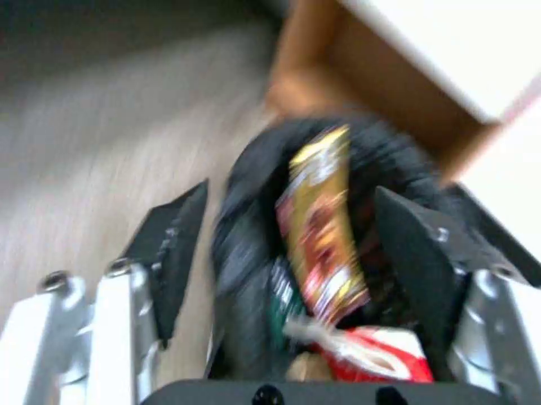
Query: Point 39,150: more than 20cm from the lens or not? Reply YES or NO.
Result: YES.
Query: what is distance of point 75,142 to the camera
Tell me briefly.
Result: Maybe 48.8cm.
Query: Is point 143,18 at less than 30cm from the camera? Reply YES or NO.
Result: NO.
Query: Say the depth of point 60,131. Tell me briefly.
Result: About 48.2cm.
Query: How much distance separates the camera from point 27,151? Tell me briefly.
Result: Depth: 44.9cm.
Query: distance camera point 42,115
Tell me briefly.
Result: 47.7cm.
